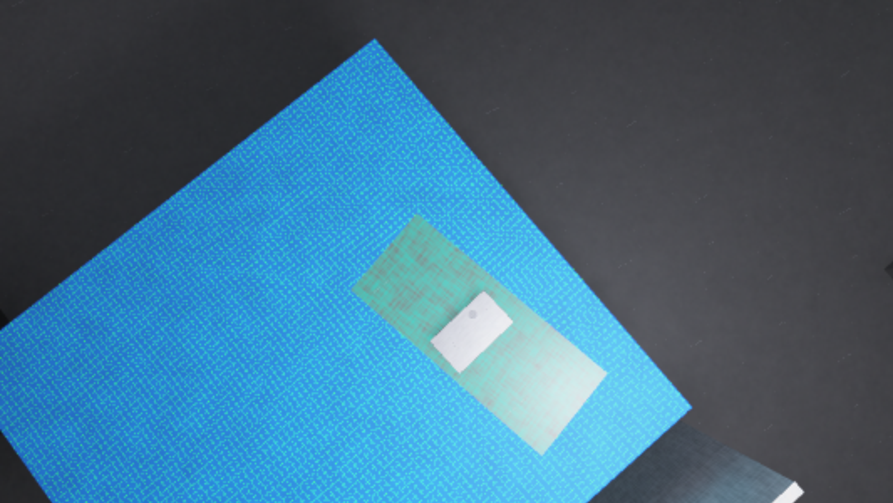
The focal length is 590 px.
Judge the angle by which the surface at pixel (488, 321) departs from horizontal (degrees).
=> 1
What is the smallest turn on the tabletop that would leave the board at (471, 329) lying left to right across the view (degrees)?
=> 43
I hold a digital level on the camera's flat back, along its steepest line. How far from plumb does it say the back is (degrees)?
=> 84
